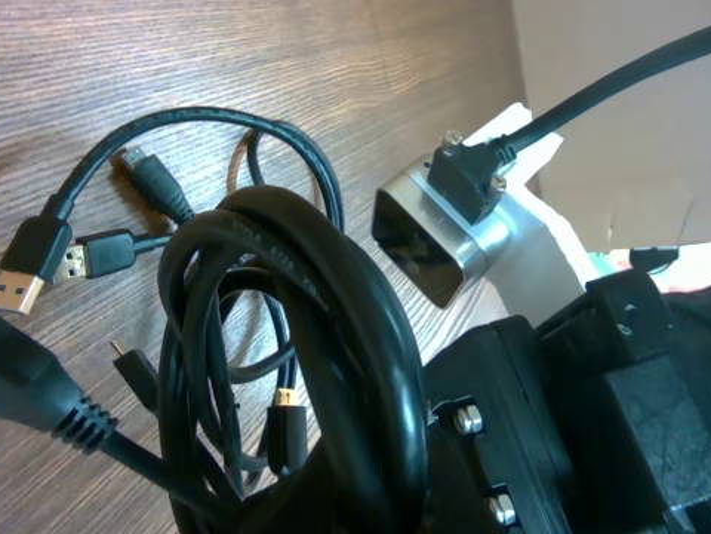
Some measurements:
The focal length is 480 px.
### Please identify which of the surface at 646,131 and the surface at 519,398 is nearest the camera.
the surface at 519,398

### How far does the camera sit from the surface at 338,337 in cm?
around 7.6cm

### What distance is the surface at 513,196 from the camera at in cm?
around 14.1cm

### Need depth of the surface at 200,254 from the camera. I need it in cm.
around 10.7cm

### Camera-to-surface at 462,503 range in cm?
around 6.1cm

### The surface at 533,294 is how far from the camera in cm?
around 14.3cm

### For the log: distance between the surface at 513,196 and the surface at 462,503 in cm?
around 10.1cm

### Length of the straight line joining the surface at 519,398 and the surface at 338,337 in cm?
around 5.4cm

